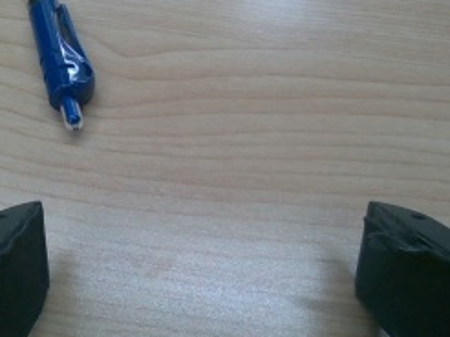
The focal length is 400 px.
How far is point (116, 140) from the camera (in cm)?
12.5
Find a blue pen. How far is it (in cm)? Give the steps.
Position in the image: (70, 77)
Opposite edges: (41, 58), (80, 49)
Size in pixels = √((80 − 41)² + (58 − 49)²) = 40 px
Real size ≈ 1.3 cm
Depth = focal length × real size ÷ size in pixels = 400 × 1.3 ÷ 40 = 13.0 cm
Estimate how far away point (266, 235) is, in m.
0.111
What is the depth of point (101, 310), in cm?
10.2
